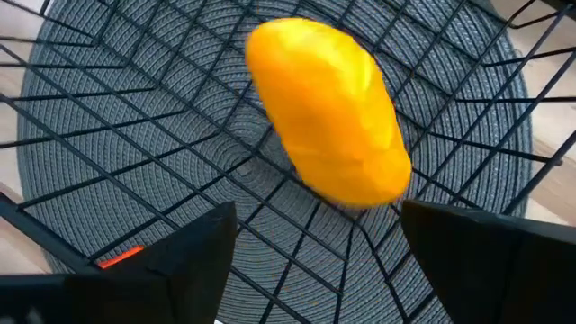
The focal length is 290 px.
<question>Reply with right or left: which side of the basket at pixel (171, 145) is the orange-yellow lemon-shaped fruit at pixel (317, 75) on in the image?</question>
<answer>Right.</answer>
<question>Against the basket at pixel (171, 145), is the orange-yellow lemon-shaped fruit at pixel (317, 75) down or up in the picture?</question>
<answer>Up.</answer>
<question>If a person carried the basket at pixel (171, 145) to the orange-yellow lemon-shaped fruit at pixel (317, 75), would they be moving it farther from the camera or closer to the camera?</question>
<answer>Closer.</answer>
